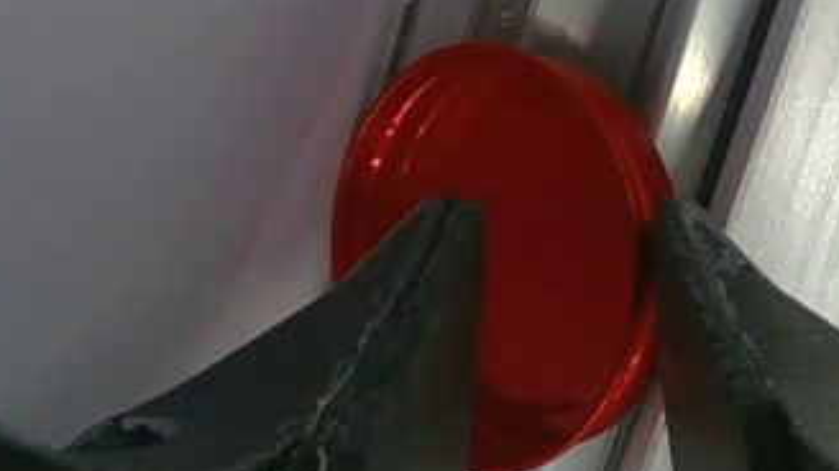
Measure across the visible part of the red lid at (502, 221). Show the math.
Actual size: about 5.7 cm
Endpoints: (400, 76), (630, 402)
Apparent size = sqrt((630 - 400)^2 + (402 - 76)^2) = 399 px
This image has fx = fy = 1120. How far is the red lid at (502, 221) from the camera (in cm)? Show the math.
Depth = focal length * actual size / apparent size = 1120 * 5.7 / 399 = 16.0 cm
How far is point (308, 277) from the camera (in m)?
0.19
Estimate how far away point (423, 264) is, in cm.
11.4
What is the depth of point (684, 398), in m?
0.11
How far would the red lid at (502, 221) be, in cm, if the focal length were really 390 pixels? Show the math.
Depth = focal length * actual size / apparent size = 390 * 5.7 / 399 = 5.6 cm
